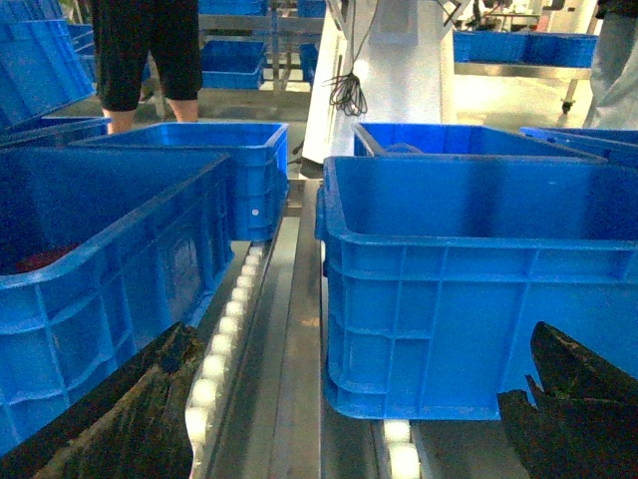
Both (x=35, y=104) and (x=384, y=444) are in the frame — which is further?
(x=35, y=104)

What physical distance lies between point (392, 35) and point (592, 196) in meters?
0.877

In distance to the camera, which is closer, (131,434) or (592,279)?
(131,434)

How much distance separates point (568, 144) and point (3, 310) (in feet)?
3.132

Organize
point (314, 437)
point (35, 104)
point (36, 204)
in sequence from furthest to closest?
1. point (35, 104)
2. point (36, 204)
3. point (314, 437)

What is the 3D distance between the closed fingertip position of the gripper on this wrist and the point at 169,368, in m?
0.045

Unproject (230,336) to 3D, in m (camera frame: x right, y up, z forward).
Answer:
(-0.111, -0.097, 0.450)

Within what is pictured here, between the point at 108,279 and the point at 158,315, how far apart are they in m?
0.103

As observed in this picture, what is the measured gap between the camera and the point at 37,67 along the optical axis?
813mm

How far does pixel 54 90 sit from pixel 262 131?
17.30 inches

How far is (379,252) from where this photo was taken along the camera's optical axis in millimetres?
271

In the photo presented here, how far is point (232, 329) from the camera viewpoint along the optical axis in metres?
0.471

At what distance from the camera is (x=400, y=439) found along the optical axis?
0.328 meters

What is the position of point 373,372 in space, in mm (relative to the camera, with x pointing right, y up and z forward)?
(33, -96, 315)

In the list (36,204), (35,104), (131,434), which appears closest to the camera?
(131,434)

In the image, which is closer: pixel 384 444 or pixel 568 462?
pixel 568 462

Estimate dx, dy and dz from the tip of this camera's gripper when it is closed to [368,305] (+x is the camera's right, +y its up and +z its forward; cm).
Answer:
(1.8, -1.8, 18.9)

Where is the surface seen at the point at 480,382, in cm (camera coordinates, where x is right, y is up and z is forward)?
(11.9, -10.6, 32.0)

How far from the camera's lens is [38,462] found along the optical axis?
0.065m

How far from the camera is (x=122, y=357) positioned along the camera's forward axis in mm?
294

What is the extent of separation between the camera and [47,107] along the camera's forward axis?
0.819 meters

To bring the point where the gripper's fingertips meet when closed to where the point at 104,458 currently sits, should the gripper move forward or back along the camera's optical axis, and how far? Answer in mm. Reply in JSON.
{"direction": "back", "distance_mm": 34}

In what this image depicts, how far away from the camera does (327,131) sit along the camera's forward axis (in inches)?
52.45

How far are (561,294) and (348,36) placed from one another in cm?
115.7

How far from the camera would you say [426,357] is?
30.4cm

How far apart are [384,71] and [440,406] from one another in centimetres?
115.4

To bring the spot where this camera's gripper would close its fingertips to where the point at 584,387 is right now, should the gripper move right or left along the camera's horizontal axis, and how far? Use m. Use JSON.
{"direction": "right", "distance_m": 0.043}
